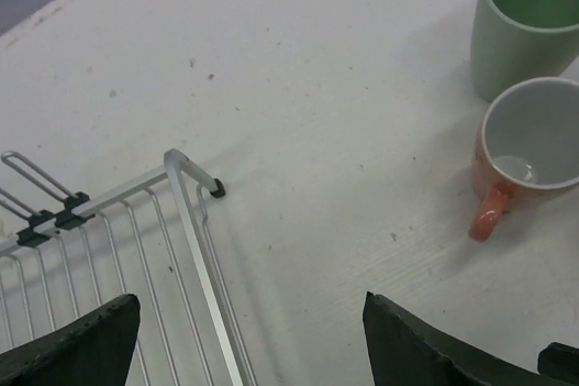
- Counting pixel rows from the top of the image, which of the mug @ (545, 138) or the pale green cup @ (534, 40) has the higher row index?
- The mug.
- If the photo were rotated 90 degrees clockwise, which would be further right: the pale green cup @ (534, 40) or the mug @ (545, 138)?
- The pale green cup.
